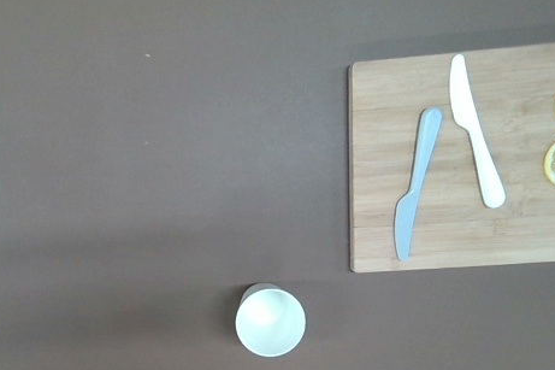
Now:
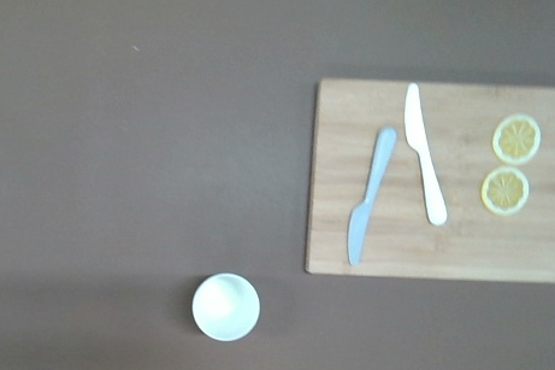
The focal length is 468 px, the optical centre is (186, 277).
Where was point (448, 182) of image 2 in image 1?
[504, 159]
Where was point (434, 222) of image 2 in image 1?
[490, 205]
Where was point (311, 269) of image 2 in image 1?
[356, 268]
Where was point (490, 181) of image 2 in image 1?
[554, 152]
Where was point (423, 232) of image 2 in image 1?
[478, 216]
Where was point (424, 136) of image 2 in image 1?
[473, 112]
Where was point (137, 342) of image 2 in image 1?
[183, 358]
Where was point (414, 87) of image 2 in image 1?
[459, 57]
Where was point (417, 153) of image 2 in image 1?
[466, 131]
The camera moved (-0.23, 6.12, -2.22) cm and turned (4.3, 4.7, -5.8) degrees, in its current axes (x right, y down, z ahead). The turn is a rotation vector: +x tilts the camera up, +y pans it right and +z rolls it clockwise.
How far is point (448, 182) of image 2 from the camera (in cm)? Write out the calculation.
Same point in image 1: (504, 159)
Lens distortion: small
Corrected for the turn = (504, 159) rotated by (-4.3, -4.7, 5.8) degrees = (455, 229)
Shift in y = 229 - 182 = 47 px
Pixels from centre = 229 - 277 = -48 px
Depth = (focal length * move down - pixels from centre * move ahead) / shift = (468 * 6.12 - (-48) * (-2.22)) / 47 = (2864.16 - 106.56) / 47 = 2757.6 / 47 = 58.7 cm
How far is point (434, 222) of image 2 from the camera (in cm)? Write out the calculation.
Same point in image 1: (490, 205)
Lens distortion: small
Corrected for the turn = (490, 205) rotated by (-4.3, -4.7, 5.8) degrees = (440, 271)
Shift in y = 271 - 222 = 49 px
Pixels from centre = 271 - 277 = -6 px
Depth = (focal length * move down - pixels from centre * move ahead) / shift = (468 * 6.12 - (-6) * (-2.22)) / 49 = (2864.16 - 13.32) / 49 = 2850.84 / 49 = 58.2 cm
